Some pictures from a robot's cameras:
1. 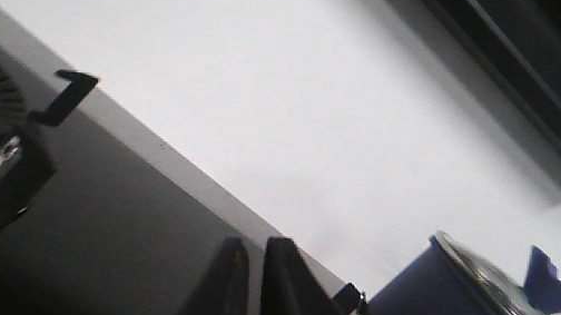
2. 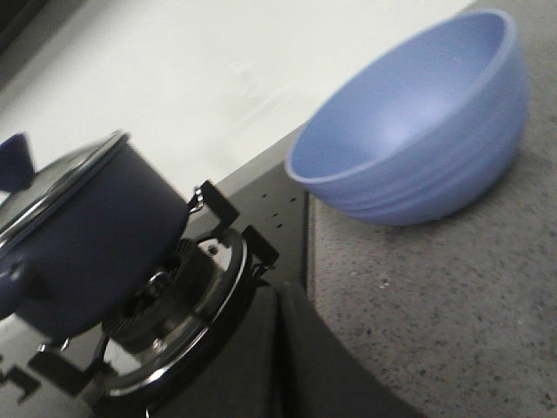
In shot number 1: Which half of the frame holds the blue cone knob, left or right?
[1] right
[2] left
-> 1
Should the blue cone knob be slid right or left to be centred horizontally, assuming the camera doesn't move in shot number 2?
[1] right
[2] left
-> 1
